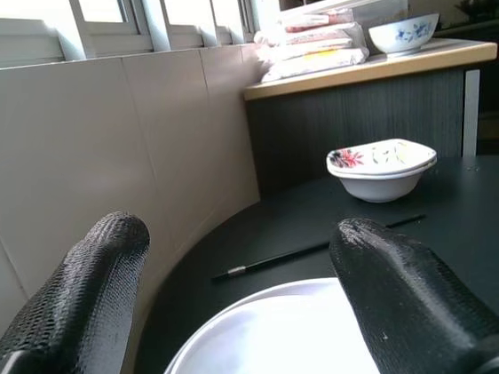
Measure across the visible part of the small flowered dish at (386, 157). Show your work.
Physical span: about 14.1 cm
Opposite edges: (327, 167), (433, 150)
Apparent span = sqrt((433 - 327)^2 + (167 - 150)^2) = 107 px
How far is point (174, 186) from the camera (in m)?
0.47
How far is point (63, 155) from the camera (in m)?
0.31
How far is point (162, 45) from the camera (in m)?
0.59
